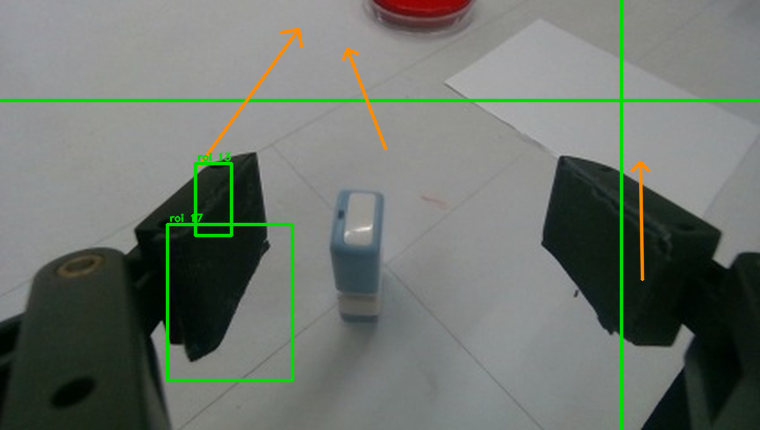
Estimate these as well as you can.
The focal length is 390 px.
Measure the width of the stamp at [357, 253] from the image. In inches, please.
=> 0.5 in
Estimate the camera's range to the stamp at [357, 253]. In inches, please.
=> 4.4 in
